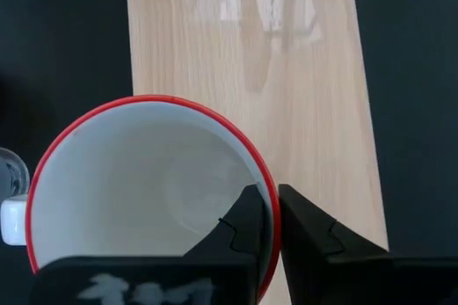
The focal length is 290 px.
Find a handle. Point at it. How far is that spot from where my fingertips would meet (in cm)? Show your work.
Where the fingertips would meet: pixel (268, 196), depth ≈ 10.9 cm
Handle: pixel (10, 221), depth ≈ 11.3 cm
Forward = object depth − fingertip depth = 11.3 − 10.9 = 0.4 cm
Right of the fingertips ≈ -10.3 cm
Down from the fingertips ≈ 1.1 cm
Total distance = √(forward² + right² + down²) = √(0.4² + (-10.3)² + 1.1²) = 10.4 cm
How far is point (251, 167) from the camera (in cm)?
9.6
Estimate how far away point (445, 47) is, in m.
0.302
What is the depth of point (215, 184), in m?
0.141
